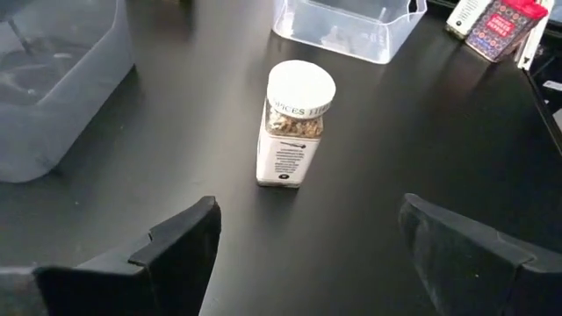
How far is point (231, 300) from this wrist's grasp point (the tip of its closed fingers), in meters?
0.135

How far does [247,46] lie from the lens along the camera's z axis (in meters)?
0.382

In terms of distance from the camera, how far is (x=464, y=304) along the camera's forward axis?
7.3 cm

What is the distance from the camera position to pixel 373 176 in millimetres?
293

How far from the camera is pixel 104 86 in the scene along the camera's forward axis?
27.0 cm

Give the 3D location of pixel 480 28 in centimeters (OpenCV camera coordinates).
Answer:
(33.3, -22.3, 47.4)

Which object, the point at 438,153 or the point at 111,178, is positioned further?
the point at 438,153

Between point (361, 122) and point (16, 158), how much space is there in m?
0.318

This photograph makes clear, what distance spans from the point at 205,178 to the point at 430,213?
0.682ft

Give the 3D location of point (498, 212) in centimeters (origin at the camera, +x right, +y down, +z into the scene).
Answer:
(22.4, 5.4, 29.3)

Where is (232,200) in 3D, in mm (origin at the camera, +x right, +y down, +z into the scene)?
(-45, 35, 251)

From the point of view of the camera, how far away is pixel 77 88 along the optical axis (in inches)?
9.18

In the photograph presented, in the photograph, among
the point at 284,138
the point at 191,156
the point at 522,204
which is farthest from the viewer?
the point at 522,204

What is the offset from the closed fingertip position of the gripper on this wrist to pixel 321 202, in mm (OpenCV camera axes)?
(26, 20, 156)

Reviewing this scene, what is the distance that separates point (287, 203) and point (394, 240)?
0.102 meters

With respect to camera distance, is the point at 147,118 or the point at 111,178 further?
the point at 147,118

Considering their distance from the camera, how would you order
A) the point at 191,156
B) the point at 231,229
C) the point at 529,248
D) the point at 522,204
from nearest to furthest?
1. the point at 529,248
2. the point at 231,229
3. the point at 191,156
4. the point at 522,204

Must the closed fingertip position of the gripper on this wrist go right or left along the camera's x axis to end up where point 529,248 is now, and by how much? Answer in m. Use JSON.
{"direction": "right", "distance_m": 0.046}

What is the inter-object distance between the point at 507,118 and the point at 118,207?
0.488 metres

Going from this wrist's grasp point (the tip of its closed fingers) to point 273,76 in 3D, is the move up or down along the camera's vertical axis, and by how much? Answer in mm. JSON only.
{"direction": "up", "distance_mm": 74}

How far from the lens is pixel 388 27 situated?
0.374 metres

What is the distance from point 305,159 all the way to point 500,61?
0.473 metres

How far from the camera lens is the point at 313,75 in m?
0.193

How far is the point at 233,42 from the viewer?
38.3cm

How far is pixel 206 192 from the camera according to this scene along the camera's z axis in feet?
0.824

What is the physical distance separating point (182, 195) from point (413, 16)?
13.67 inches

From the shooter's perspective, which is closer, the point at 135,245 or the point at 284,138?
the point at 135,245
